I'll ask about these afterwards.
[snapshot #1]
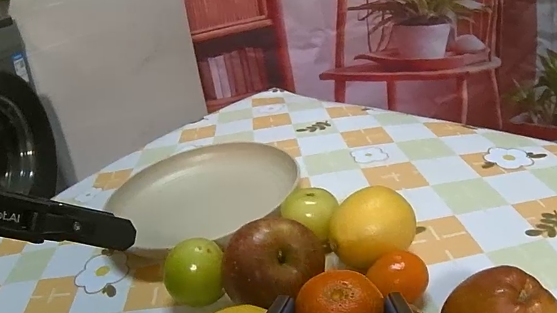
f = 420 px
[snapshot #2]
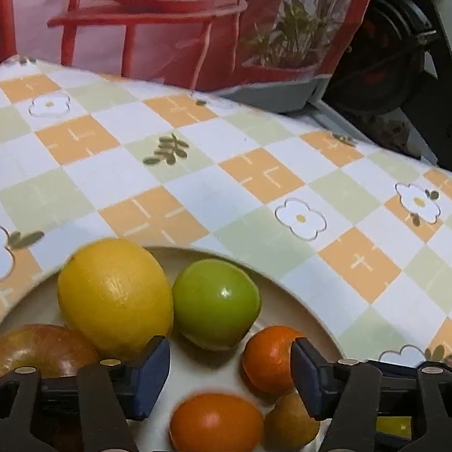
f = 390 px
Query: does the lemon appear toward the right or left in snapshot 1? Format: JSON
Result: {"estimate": "right"}
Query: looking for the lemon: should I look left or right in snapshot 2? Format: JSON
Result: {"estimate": "left"}
